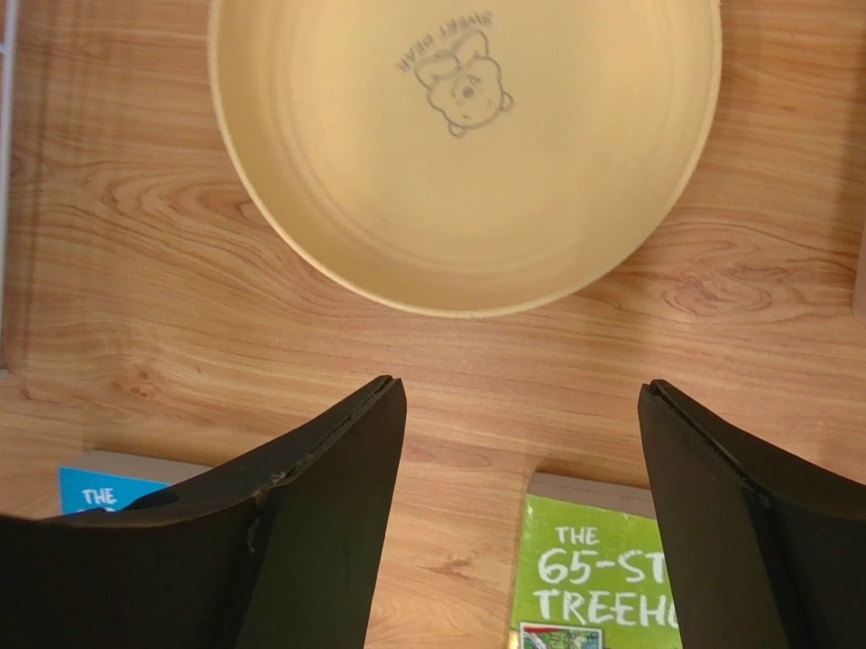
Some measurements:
Input: If the blue book seen at column 107, row 479 tows the green book seen at column 593, row 591 behind it, which way is the pair heading in the image, left or right?
(a) left (b) right
Output: a
Input: Which of the blue book seen at column 107, row 479 or the green book seen at column 593, row 591 has the larger y coordinate if y increases downward in the image?
(a) the blue book (b) the green book
Output: b
Input: If you faced the camera, which of your ears, right or left, would be nearer to the blue book seen at column 107, row 479?
(a) left (b) right
Output: b
